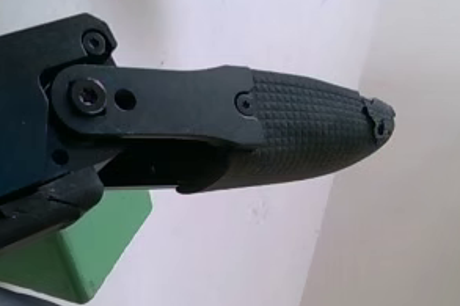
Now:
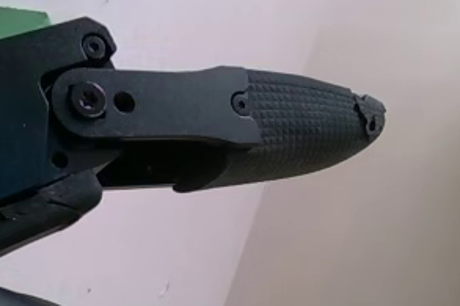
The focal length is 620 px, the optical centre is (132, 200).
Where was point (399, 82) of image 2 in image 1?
[447, 120]
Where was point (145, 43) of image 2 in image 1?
hidden
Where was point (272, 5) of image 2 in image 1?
[317, 52]
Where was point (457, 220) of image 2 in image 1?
out of view
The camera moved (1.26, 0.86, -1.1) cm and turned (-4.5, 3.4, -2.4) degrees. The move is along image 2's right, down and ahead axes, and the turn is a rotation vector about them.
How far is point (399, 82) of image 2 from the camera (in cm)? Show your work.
Match in image 1: (447, 120)
Lens distortion: small
With the camera's turn undone = (447, 120) rotated by (4.5, -3.4, 2.4) degrees = (410, 85)
Disparity in x = 410 - 399 = 11 px
Pixels from centre = 410 - 132 = 278 px
Depth = (focal length * move right - pixels from centre * move ahead) / disparity = (620 * 1.26 - 278 * (-1.1)) / 11 = (781.2 - (-305.8)) / 11 = 1087 / 11 = 98.8 cm
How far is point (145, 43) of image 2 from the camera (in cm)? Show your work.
Match in image 1: hidden, so can't triangulate
Depth by eye ~ 36.0 cm
